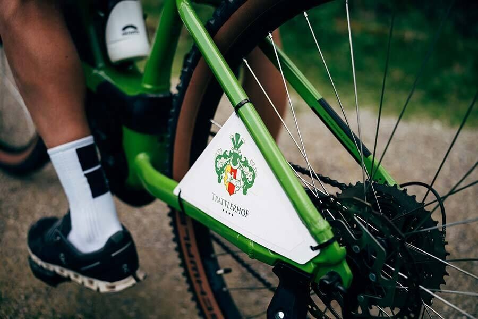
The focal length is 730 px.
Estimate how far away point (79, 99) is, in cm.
113.2
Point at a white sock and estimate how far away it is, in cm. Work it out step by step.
Location: (86, 194)
Edges: (73, 141), (99, 248)
Apparent span = √((99 − 73)² + (248 − 141)²) = 110 px
Physical span ≈ 17.1 cm
Depth = focal length × physical span / apparent span = 730 × 17.1 / 110 = 113.5 cm
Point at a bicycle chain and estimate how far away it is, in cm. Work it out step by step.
Location: (319, 177)
Edges: (289, 163), (346, 187)
Apparent span = √((346 − 289)² + (187 − 163)²) = 62 px
Physical span ≈ 9.0 cm
Depth = focal length × physical span / apparent span = 730 × 9.0 / 62 = 106.0 cm
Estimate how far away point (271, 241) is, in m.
0.956
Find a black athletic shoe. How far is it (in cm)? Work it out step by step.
Location: (79, 263)
Edges: (28, 244), (144, 274)
Apparent span = √((144 − 28)² + (274 − 244)²) = 120 px
Physical span ≈ 18.9 cm
Depth = focal length × physical span / apparent span = 730 × 18.9 / 120 = 115.0 cm
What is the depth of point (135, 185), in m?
1.231
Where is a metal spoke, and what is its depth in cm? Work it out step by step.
Location: (339, 100)
Edges: (304, 11), (380, 212)
Apparent span = √((380 − 304)² + (212 − 11)²) = 215 px
Physical span ≈ 28.6 cm
Depth = focal length × physical span / apparent span = 730 × 28.6 / 215 = 97.1 cm
